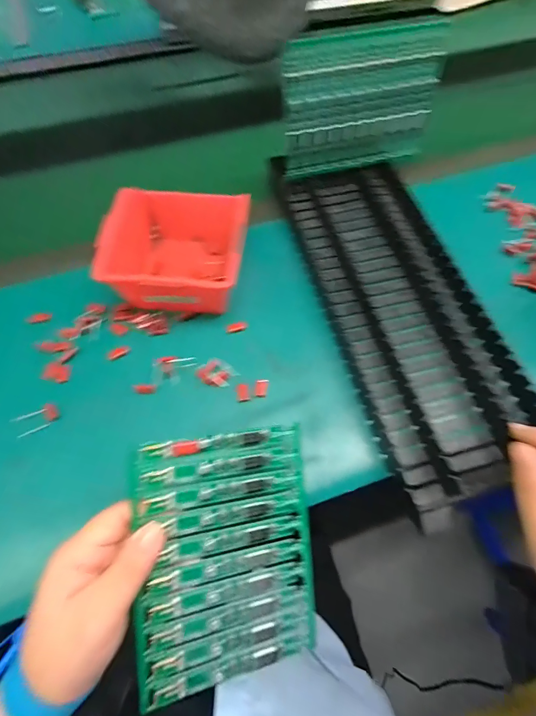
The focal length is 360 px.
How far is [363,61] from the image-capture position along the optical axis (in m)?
0.345

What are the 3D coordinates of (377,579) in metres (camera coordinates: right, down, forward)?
(0.248, 0.501, 0.807)

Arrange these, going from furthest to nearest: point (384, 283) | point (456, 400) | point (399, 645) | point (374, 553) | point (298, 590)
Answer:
1. point (374, 553)
2. point (399, 645)
3. point (384, 283)
4. point (456, 400)
5. point (298, 590)

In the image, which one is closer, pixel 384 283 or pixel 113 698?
pixel 113 698

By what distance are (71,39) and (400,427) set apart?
893 millimetres

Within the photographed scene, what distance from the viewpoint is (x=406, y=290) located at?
0.370 m

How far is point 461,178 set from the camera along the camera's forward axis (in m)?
0.457

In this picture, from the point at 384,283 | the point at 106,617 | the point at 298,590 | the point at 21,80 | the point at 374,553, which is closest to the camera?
the point at 106,617

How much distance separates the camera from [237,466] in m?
0.252

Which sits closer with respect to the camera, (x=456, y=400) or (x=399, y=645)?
(x=456, y=400)

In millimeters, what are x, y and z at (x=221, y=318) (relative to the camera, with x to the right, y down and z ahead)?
(-47, -40, 356)

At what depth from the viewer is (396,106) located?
0.379m

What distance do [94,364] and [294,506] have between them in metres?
0.222

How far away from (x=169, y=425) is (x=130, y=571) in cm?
12.8

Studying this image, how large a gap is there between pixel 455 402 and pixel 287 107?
0.329m

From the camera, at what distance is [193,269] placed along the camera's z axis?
0.381 m

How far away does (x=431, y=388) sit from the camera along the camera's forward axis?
33.2cm

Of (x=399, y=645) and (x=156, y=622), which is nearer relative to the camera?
(x=156, y=622)

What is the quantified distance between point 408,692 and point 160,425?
84.8 centimetres

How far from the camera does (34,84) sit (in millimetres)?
615

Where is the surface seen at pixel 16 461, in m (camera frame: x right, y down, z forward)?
(-0.232, 0.095, 0.328)

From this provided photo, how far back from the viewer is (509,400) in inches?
12.81

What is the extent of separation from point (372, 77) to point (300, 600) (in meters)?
0.471
